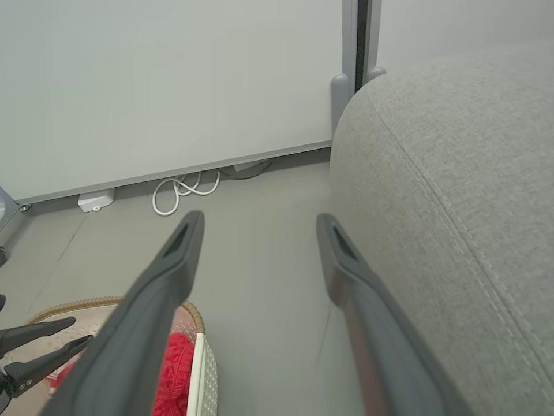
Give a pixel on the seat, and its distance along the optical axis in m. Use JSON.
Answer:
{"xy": [500, 174], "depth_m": 0.180}

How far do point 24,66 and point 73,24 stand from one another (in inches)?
5.90

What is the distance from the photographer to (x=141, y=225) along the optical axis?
2.352 feet

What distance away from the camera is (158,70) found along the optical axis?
0.567 metres

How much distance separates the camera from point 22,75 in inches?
21.12

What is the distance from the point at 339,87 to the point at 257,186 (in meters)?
0.315

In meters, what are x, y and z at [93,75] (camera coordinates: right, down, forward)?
(-0.383, -0.276, 0.556)

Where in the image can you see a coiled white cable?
(183, 191)

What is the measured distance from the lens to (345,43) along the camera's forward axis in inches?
22.67

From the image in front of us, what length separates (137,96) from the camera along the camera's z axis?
59.8cm

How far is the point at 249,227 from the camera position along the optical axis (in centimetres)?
66.1

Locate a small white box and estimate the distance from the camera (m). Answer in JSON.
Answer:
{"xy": [96, 201], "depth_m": 0.784}

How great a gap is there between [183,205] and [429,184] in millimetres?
654

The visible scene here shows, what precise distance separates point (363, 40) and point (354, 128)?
375 millimetres

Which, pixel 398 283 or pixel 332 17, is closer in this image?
pixel 398 283

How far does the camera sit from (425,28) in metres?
0.567

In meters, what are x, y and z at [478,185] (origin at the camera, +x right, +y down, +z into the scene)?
(0.129, -0.015, 0.184)

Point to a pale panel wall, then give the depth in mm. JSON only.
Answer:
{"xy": [125, 87], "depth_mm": 581}

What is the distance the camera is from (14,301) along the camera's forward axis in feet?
1.946

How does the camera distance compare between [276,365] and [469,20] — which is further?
[469,20]
